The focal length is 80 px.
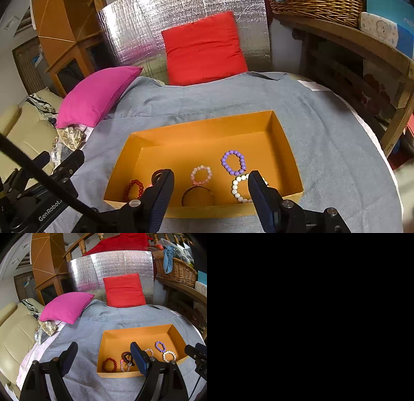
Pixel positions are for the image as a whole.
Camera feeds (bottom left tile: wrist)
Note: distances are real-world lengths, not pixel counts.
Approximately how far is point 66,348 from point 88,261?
886 millimetres

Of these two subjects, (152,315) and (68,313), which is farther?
(152,315)

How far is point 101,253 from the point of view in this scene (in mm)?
630

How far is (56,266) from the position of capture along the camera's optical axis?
2.000 feet

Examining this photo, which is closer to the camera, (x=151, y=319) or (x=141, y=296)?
(x=151, y=319)

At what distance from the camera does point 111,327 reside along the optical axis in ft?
1.547

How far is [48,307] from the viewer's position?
0.480 meters

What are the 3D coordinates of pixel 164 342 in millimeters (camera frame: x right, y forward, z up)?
(294, 290, -99)

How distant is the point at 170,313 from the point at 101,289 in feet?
2.550

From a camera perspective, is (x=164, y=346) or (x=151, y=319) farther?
(x=151, y=319)

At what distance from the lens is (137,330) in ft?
1.112

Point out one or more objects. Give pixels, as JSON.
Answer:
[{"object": "dark hair tie", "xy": [127, 357]}]

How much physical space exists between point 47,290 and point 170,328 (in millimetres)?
1196

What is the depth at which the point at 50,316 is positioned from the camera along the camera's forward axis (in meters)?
0.461

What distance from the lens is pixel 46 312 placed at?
1.555 ft

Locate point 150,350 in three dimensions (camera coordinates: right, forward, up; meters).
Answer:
(0.201, 0.277, -0.119)

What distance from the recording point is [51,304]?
49.2cm

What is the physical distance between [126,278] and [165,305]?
0.697m
